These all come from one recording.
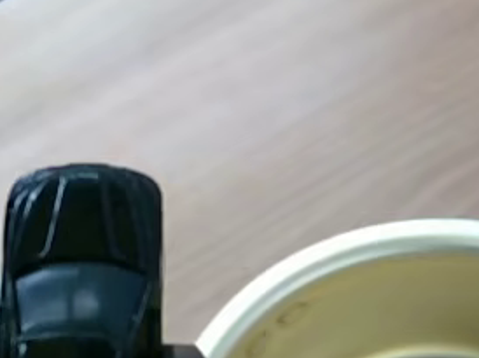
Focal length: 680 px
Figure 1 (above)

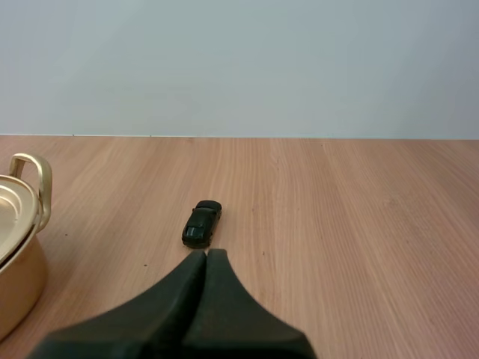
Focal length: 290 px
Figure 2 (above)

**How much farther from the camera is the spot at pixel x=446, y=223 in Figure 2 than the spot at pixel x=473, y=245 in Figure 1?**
10.3 centimeters

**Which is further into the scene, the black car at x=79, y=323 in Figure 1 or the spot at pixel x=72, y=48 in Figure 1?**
the spot at pixel x=72, y=48 in Figure 1

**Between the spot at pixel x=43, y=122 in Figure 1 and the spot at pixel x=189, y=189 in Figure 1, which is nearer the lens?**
the spot at pixel x=189, y=189 in Figure 1

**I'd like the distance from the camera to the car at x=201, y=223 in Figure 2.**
28.9 centimeters

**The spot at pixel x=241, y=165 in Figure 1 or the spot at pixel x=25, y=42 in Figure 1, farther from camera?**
the spot at pixel x=25, y=42 in Figure 1

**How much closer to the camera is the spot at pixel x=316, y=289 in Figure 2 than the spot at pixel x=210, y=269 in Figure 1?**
6.3 centimeters

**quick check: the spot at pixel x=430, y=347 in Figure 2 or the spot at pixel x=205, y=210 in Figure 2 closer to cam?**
the spot at pixel x=430, y=347 in Figure 2

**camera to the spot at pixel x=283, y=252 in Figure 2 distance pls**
28.3 centimeters

